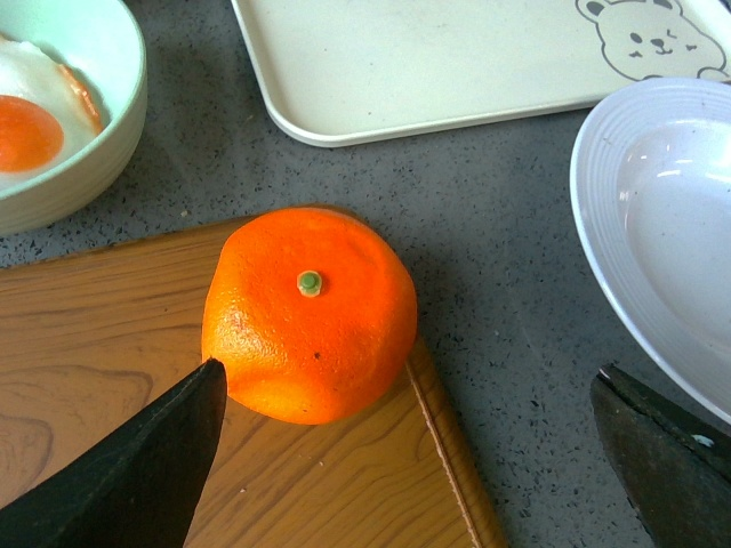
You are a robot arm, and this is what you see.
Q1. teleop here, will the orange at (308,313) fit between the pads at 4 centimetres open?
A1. No.

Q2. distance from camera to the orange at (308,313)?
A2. It's about 13.3 centimetres away.

